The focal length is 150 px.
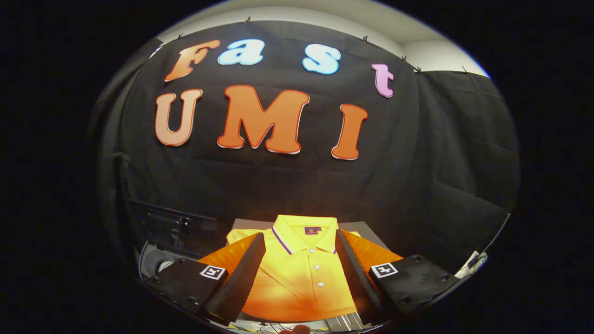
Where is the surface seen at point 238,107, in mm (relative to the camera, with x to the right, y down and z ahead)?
(-278, -313, 570)

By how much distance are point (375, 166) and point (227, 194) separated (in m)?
0.831

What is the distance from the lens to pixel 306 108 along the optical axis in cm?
63.4

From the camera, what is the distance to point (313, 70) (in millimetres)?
582

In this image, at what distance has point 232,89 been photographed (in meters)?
0.538

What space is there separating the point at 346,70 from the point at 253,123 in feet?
1.950

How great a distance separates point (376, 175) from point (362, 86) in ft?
1.966

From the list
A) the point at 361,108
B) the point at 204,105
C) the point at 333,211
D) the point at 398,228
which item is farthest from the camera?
the point at 398,228

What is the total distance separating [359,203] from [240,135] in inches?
31.24

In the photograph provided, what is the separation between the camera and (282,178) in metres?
0.709

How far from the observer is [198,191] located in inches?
25.52

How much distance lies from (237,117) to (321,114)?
38.5 cm

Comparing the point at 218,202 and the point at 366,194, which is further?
the point at 366,194

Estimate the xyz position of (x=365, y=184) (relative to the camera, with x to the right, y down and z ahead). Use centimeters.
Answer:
(37.7, 10.9, 81.8)

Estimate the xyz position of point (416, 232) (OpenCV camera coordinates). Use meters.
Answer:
(0.979, 0.623, 0.853)

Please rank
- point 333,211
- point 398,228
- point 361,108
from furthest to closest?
point 398,228 → point 333,211 → point 361,108

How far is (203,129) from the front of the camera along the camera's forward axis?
565mm

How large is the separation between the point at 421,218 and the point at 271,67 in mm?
1543

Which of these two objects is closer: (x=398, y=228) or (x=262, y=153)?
(x=262, y=153)

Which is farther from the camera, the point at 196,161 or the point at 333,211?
the point at 333,211

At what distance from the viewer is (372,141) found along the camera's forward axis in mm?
748

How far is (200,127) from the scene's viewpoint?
1.831 ft

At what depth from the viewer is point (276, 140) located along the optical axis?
64.8cm
